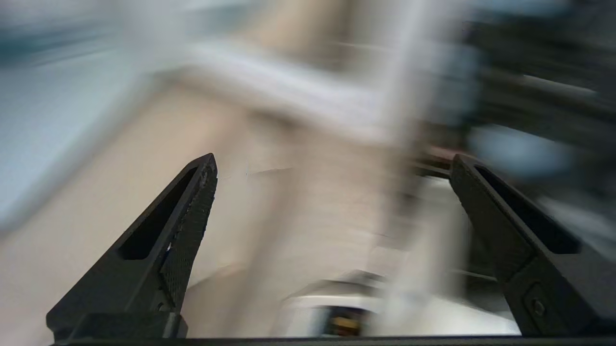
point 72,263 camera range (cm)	36
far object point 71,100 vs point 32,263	point 71,100
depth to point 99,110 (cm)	44
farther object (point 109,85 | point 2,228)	point 109,85
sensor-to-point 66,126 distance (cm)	42
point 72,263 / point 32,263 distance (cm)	6
